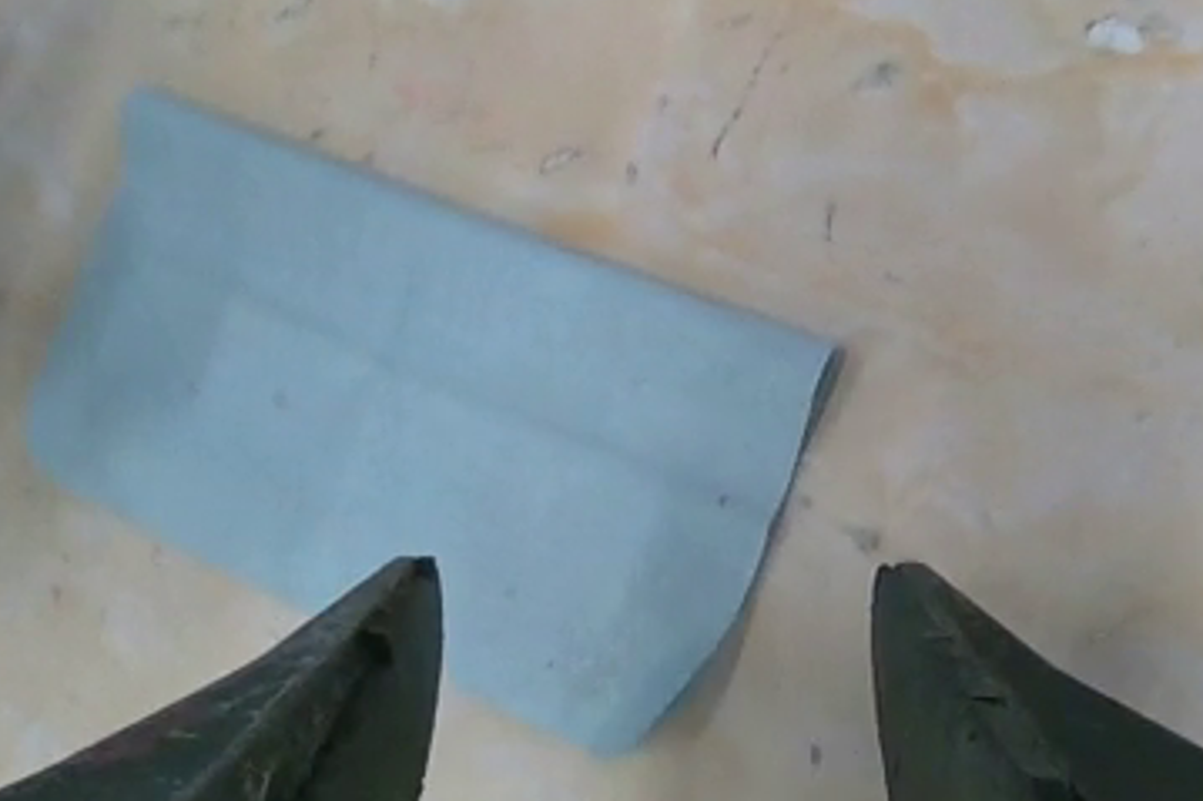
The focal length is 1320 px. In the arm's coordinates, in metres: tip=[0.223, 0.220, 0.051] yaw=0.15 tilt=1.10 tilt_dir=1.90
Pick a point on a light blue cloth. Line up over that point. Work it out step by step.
Light blue cloth: at (323, 370)
Where the gripper would land: (757, 610)
Offset right in the image ~ -0.074 m
Offset up in the image ~ 0.039 m
Image right, in the arm's axes = (cos(yaw), sin(yaw)) = (cos(0.15), sin(0.15)) = (0.989, 0.149)
Image up, in the arm's axes = (-sin(yaw), cos(yaw)) = (-0.149, 0.989)
Move = offset right * image right + offset up * image up = -0.074 * (0.989, 0.149) + 0.039 * (-0.149, 0.989) = (-0.079, 0.028) m
Target = tip + move = (0.223, 0.220) + (-0.079, 0.028) = (0.144, 0.248) m
Distance to move = sqrt((-0.079)**2 + 0.028**2) = 0.084 m
Lined up before moving (within 0.02 m)? 0.084 >= 0.02, so no
